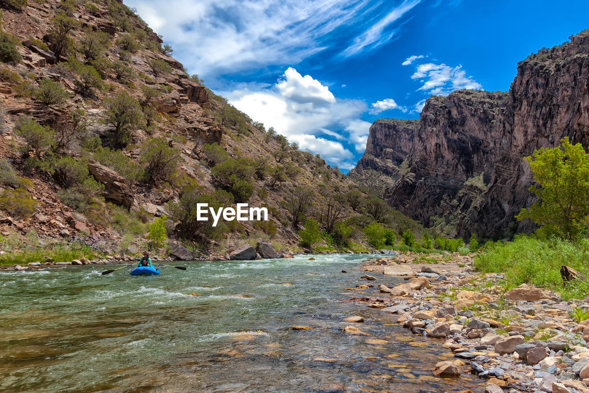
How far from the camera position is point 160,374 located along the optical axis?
510cm

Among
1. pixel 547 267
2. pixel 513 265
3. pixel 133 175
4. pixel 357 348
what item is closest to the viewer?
pixel 357 348

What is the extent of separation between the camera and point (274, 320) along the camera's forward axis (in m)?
8.83

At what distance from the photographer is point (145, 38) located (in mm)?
66105

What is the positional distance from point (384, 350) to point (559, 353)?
2.95 meters

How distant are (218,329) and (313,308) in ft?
12.7

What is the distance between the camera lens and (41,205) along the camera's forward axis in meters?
22.0

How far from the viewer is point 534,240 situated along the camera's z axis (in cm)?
2030

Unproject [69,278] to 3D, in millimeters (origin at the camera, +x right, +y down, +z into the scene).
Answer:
(-10808, 3952, 14624)

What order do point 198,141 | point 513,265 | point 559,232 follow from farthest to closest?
point 198,141, point 559,232, point 513,265

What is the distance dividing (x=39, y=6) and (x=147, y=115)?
21.8 meters

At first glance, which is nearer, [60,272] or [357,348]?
[357,348]

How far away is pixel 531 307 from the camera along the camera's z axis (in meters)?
8.22

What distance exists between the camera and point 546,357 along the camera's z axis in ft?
16.9

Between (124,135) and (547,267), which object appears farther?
(124,135)

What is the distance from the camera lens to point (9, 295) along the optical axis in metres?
10.5

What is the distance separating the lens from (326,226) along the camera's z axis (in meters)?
58.7

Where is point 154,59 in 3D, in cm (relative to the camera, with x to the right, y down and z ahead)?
(-2712, -2636, 6143)

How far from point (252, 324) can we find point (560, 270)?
10.7 m

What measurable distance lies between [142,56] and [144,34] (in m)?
10.9

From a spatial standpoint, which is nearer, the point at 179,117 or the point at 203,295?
the point at 203,295

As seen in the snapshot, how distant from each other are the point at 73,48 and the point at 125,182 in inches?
1025

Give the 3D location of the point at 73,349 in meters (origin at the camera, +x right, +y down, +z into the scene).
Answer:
(-4.38, 3.04, 5.97)
